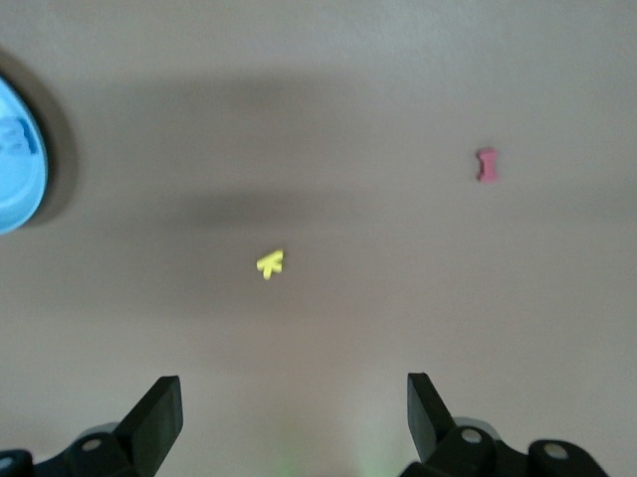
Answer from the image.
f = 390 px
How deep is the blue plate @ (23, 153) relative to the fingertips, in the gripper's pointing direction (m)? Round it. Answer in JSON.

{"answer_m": 0.25}

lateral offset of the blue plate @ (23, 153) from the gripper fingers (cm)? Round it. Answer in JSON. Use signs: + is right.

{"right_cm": -29}

